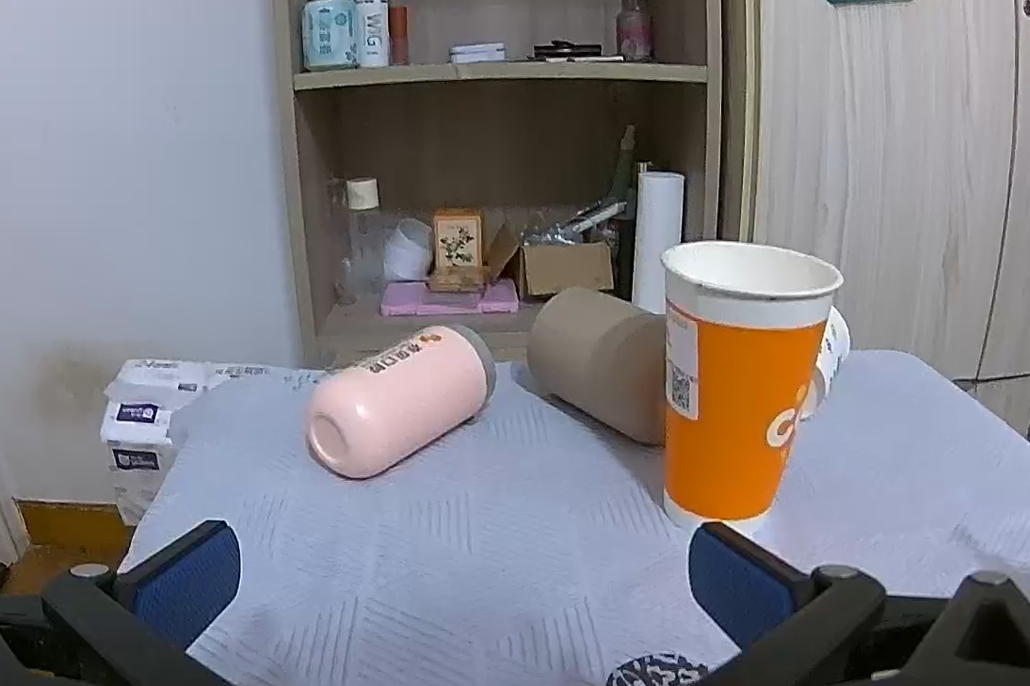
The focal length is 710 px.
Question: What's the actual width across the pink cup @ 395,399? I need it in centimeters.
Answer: approx. 6.2 centimeters

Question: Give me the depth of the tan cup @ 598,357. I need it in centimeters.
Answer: approx. 41.4 centimeters

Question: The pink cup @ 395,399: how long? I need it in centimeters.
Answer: approx. 12.4 centimeters

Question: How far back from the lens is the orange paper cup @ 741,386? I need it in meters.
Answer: approx. 0.293 meters

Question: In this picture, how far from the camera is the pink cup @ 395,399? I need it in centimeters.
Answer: approx. 38.3 centimeters

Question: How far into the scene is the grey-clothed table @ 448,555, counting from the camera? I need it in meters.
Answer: approx. 0.330 meters

